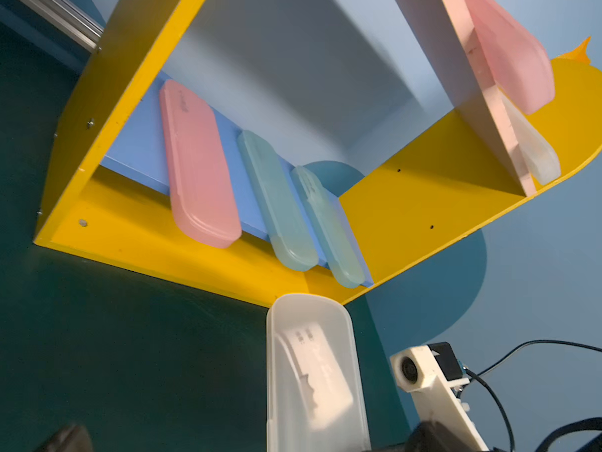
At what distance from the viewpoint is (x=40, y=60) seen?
1.472ft

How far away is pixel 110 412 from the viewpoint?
0.960 ft

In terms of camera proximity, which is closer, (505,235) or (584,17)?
(584,17)

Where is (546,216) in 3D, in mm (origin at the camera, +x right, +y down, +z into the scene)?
(530, -18, 820)

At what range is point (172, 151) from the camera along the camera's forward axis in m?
0.315

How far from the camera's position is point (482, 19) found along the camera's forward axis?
0.948ft

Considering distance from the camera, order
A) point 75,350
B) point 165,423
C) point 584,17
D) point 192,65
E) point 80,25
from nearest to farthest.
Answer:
point 75,350, point 165,423, point 80,25, point 192,65, point 584,17

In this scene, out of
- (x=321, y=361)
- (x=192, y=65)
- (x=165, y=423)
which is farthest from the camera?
(x=192, y=65)

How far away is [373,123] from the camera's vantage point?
72.6cm

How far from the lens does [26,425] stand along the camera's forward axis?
0.238 meters

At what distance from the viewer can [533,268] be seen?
79.7 cm

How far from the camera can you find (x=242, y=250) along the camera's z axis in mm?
580

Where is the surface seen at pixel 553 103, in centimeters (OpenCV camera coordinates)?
(35.1, -16.1, 53.7)

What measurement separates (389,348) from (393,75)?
0.617 meters

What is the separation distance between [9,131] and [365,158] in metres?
0.651

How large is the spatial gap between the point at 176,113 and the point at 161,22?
13.3 centimetres

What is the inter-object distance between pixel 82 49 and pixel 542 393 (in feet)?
3.270

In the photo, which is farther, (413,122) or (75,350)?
(413,122)

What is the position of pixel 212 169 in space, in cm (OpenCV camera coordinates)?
(-9.6, -5.5, 34.7)

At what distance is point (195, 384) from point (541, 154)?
465mm

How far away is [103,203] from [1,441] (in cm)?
25.1

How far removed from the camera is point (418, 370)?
0.288m

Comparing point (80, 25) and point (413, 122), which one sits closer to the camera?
point (80, 25)
